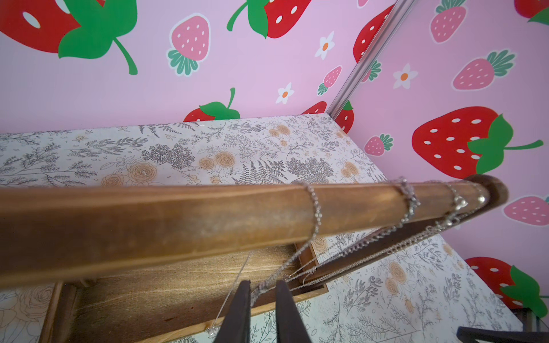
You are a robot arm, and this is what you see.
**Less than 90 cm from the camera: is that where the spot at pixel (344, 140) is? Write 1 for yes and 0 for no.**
1

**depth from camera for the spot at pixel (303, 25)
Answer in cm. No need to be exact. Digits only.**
42

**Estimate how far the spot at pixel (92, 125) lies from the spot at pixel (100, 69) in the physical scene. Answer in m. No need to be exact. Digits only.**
0.10

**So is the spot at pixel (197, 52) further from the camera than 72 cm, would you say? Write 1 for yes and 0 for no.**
0

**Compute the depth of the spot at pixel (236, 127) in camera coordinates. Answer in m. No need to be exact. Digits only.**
0.46

